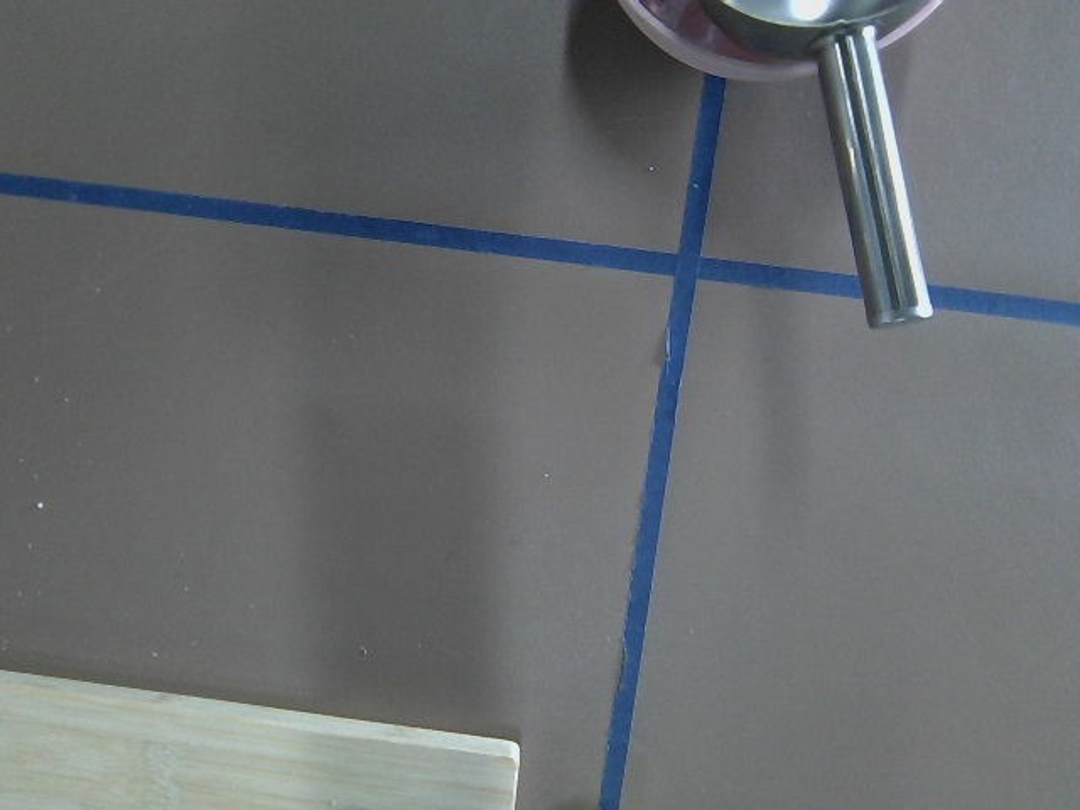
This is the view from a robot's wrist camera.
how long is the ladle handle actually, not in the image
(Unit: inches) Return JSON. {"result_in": 3.7}
